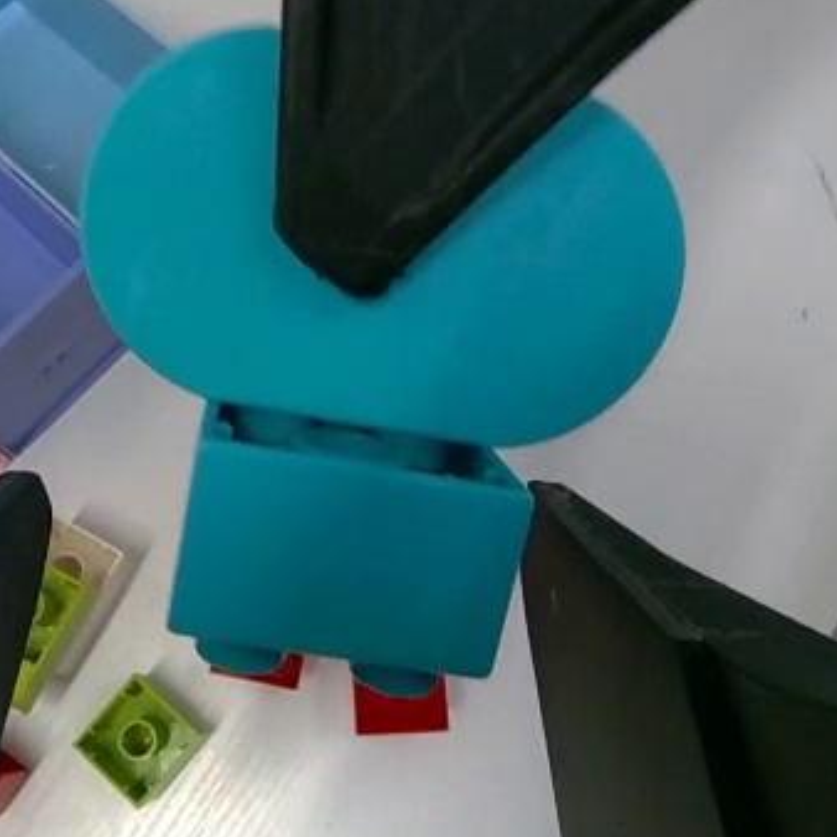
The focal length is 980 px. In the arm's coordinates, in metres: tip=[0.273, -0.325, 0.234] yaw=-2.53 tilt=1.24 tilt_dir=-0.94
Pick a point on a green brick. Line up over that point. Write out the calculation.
Green brick: pixel (142, 739)
Spot straight below the gripper: (269, 504)
Offset right in the picture: about -0.060 m
Offset up in the picture: about -0.032 m
Picture right, in the arm's axes = (cos(yaw), sin(yaw)) = (cos(-2.53), sin(-2.53)) = (-0.819, -0.574)
Picture up, in the arm's axes = (-sin(yaw), cos(yaw)) = (0.574, -0.819)
Move = offset right * picture right + offset up * picture up = -0.060 * (-0.819, -0.574) + (-0.032) * (0.574, -0.819) = (0.031, 0.061) m
New position = tip + move = (0.273, -0.325) + (0.031, 0.061) = (0.304, -0.264) m
Distance to move = sqrt(0.031^2 + 0.061^2) = 0.068 m
Lined up already (within 0.02 m)? 0.068 >= 0.02, so no
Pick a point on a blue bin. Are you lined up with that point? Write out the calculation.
Blue bin: pixel (21, 45)
Spot straight below the gripper: (269, 504)
Offset right in the picture: about -0.136 m
Offset up in the picture: about 0.263 m
Picture right, in the arm's axes = (cos(yaw), sin(yaw)) = (cos(-2.53), sin(-2.53)) = (-0.819, -0.574)
Picture up, in the arm's axes = (-sin(yaw), cos(yaw)) = (0.574, -0.819)
Move = offset right * picture right + offset up * picture up = -0.136 * (-0.819, -0.574) + 0.263 * (0.574, -0.819) = (0.262, -0.137) m
New position = tip + move = (0.273, -0.325) + (0.262, -0.137) = (0.535, -0.462) m
Distance to move = sqrt(0.262^2 + (-0.137)^2) = 0.296 m
Lined up (within 0.02 m)? 0.296 >= 0.02, so no
